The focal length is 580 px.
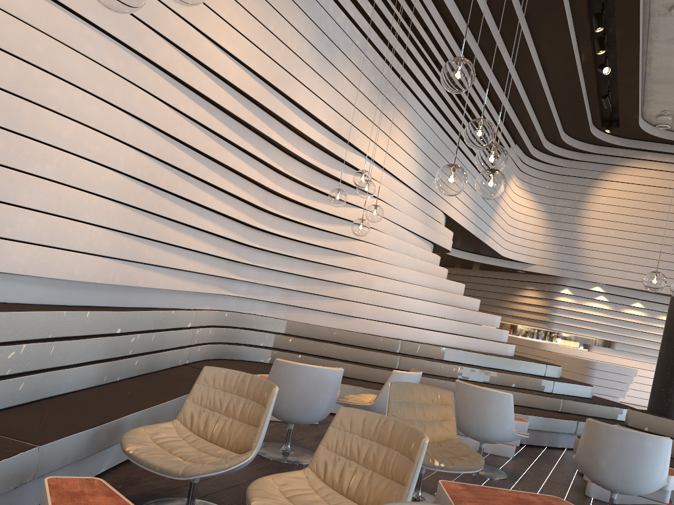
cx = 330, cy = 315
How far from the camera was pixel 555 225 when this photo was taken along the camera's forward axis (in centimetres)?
1359

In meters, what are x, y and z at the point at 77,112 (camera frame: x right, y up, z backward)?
(-1.41, 1.14, -3.24)

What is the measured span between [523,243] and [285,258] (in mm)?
8814

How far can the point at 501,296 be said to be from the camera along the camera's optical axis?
15351mm

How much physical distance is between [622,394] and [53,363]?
13053mm

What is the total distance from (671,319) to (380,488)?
465cm

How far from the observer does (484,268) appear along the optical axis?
49.9 ft

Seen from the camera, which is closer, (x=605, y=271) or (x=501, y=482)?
(x=501, y=482)

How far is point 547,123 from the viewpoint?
1195cm

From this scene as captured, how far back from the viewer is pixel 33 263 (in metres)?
3.18

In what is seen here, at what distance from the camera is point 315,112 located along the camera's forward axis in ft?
17.6

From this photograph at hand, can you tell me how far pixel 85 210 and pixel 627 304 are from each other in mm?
13373

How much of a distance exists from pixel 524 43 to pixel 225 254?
6270 mm

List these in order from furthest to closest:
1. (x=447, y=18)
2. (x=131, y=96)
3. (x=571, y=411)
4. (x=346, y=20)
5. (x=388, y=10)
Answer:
(x=447, y=18)
(x=571, y=411)
(x=388, y=10)
(x=346, y=20)
(x=131, y=96)

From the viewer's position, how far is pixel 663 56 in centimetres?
953

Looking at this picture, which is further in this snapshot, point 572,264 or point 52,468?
point 572,264

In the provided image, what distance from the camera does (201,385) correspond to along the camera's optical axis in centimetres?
329

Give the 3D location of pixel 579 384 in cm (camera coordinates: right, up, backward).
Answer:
(333, -93, -776)

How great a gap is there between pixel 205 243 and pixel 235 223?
486 millimetres

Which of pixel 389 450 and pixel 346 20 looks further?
pixel 346 20

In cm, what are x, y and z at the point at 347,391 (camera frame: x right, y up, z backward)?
(19, -83, -629)

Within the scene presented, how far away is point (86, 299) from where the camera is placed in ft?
12.7

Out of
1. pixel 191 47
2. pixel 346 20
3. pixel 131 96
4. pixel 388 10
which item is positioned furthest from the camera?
pixel 388 10
